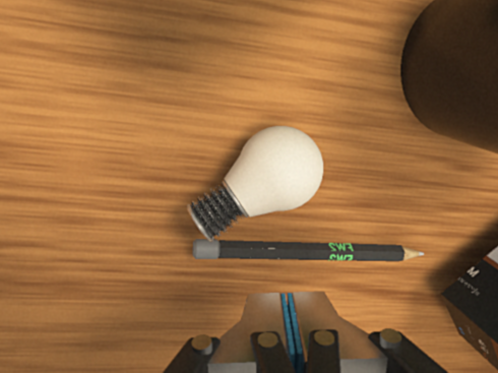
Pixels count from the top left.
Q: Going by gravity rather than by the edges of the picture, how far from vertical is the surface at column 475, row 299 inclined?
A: 20 deg
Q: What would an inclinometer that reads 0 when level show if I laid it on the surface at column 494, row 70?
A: 86 deg
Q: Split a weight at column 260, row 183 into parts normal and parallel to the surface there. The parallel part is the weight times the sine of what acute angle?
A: 31 deg
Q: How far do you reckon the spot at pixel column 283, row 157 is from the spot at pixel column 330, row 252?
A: 5.7 cm
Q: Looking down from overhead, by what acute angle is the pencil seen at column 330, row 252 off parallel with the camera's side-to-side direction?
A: 6 deg
